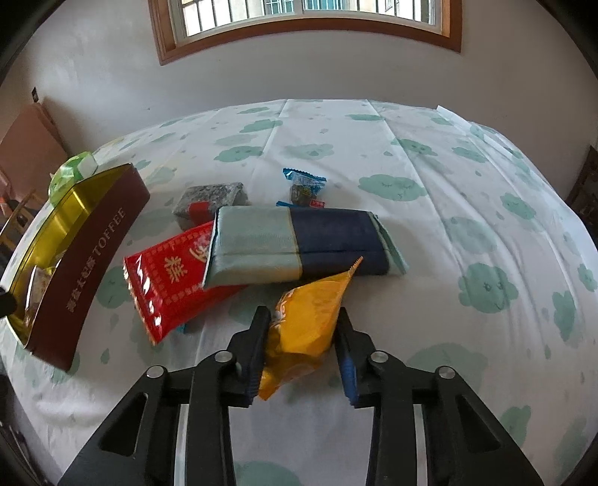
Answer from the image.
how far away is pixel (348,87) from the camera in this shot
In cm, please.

Around 88.1 cm

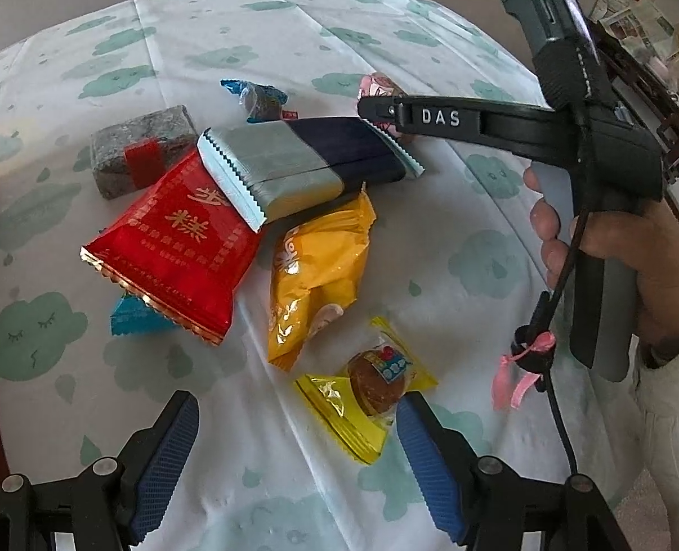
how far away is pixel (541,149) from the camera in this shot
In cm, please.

Around 11.0 cm

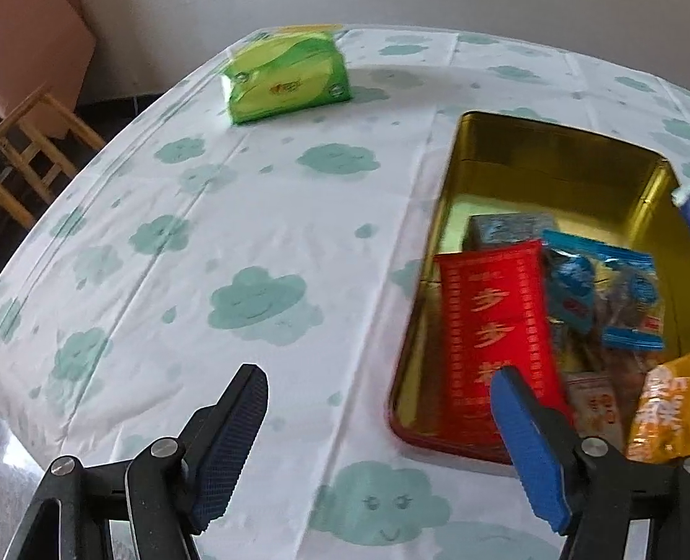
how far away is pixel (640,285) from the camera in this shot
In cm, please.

Around 15.9 cm

